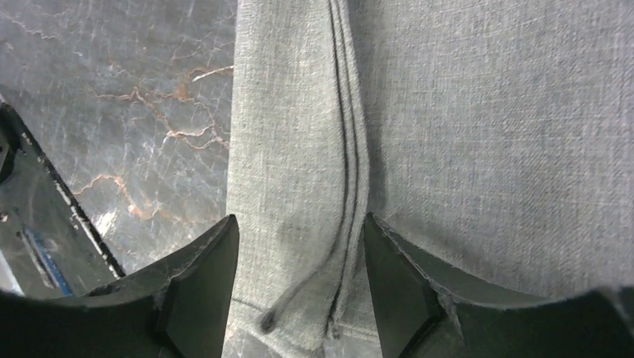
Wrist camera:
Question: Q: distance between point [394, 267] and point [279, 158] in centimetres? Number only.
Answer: 9.2

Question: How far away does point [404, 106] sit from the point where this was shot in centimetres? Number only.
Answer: 15.5

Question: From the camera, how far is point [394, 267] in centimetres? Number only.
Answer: 10.0

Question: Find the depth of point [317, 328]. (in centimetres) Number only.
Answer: 16.7

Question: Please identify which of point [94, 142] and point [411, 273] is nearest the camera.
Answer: point [411, 273]

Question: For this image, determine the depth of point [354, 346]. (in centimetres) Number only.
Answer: 17.2

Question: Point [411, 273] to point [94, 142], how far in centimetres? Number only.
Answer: 27.0

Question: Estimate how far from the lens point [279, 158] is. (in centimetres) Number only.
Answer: 17.5

